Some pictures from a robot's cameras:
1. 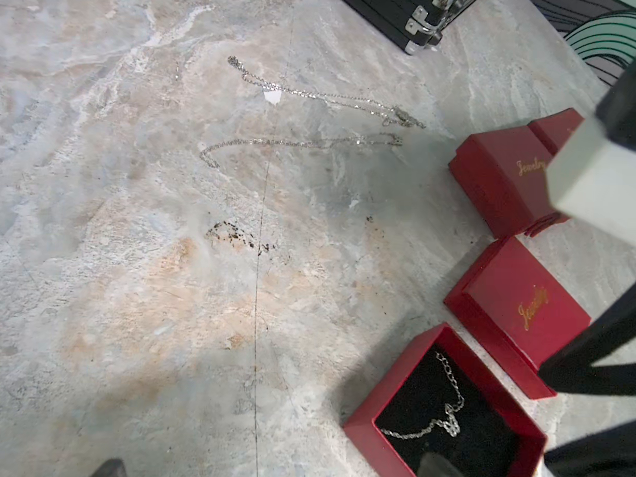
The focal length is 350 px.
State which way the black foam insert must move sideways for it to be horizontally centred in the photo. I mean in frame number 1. left
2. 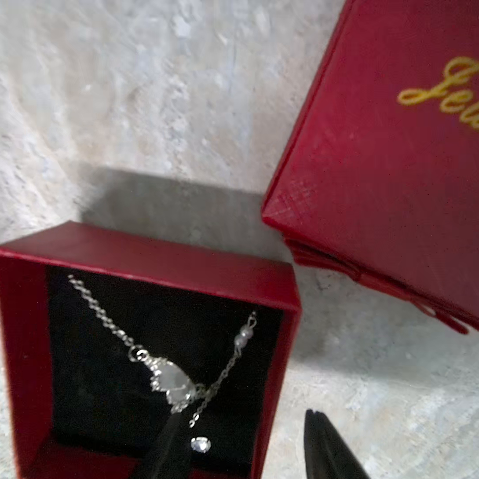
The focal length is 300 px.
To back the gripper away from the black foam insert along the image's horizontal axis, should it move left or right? right
